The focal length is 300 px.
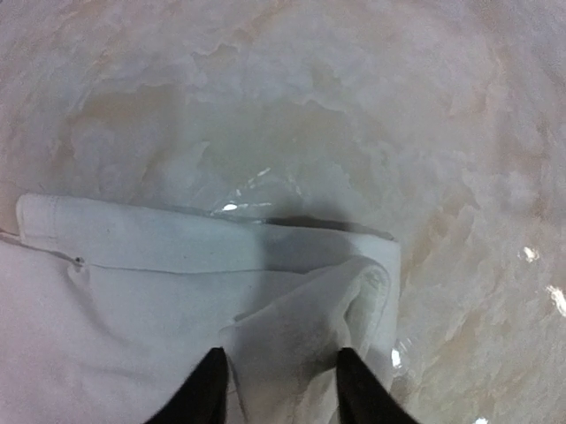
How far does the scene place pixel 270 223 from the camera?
13.1cm

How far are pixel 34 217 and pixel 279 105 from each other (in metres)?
0.14

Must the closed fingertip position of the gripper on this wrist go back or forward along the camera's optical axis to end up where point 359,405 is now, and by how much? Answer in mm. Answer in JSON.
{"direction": "back", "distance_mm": 28}

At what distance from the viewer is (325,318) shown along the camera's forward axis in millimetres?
95

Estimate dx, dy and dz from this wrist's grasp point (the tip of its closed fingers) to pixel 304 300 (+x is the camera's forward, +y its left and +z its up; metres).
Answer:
(0.004, -0.008, 0.021)

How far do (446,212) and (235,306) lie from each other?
0.11 m

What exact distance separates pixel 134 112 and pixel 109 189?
0.133ft

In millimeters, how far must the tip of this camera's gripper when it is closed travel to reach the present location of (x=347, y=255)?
50

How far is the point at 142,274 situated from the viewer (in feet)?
0.42

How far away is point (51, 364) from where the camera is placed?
4.67 inches

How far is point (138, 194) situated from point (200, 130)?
4.2 cm

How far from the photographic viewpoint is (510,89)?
14.3 centimetres

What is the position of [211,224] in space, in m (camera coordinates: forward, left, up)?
(0.130, 0.030, -0.008)

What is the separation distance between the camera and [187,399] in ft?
0.20

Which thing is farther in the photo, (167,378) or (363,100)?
(363,100)

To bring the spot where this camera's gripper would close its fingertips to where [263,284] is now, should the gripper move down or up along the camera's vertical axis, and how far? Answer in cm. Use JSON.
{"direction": "up", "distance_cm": 2.2}

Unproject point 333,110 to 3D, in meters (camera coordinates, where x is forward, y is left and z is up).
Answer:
(0.137, -0.025, 0.046)

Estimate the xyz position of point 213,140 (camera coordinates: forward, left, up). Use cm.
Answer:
(13.4, 3.1, 3.1)

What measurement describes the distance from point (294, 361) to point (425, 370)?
0.277 feet

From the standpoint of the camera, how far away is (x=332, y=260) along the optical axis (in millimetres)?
119

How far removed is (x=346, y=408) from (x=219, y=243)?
0.272ft

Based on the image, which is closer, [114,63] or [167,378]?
[167,378]

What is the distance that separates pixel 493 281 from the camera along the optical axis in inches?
5.16

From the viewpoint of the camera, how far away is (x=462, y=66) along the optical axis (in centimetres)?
14.3
